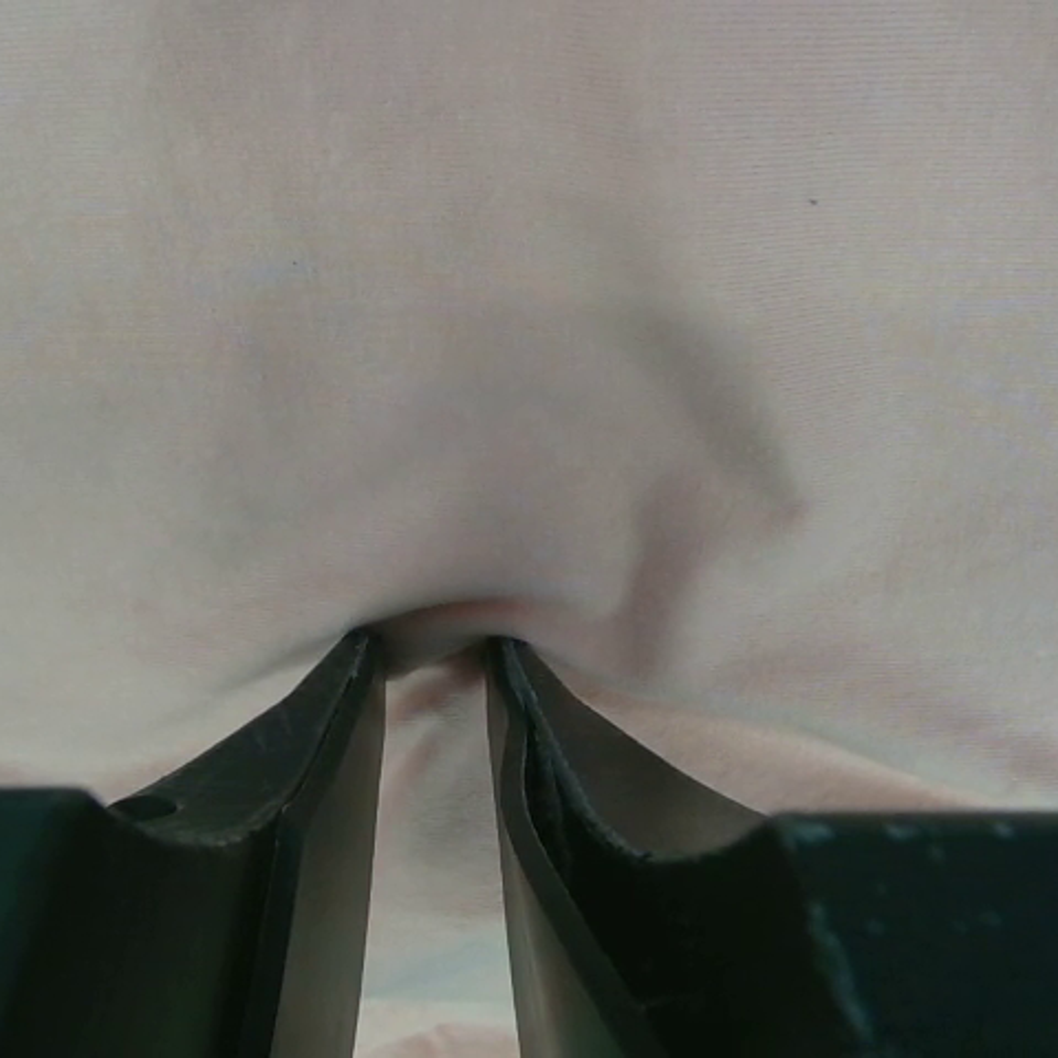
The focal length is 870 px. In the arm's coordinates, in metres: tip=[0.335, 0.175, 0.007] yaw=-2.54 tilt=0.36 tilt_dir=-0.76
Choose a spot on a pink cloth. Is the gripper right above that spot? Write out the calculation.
Pink cloth: pixel (671, 342)
Going straight down, the gripper lands at: (432, 646)
Gap right in the picture: about 0.034 m
Gap up in the picture: about 0.054 m
Picture right, in the arm's axes = (cos(yaw), sin(yaw)) = (cos(-2.54), sin(-2.54)) = (-0.824, -0.566)
Picture up, in the arm's axes = (-sin(yaw), cos(yaw)) = (0.566, -0.824)
Move = gap right * picture right + gap up * picture up = 0.034 * (-0.824, -0.566) + 0.054 * (0.566, -0.824) = (0.003, -0.064) m
New position = tip + move = (0.335, 0.175) + (0.003, -0.064) = (0.338, 0.111) m
Distance to move = sqrt(0.003^2 + (-0.064)^2) = 0.064 m
Lined up (within 0.02 m)? 0.064 >= 0.02, so no
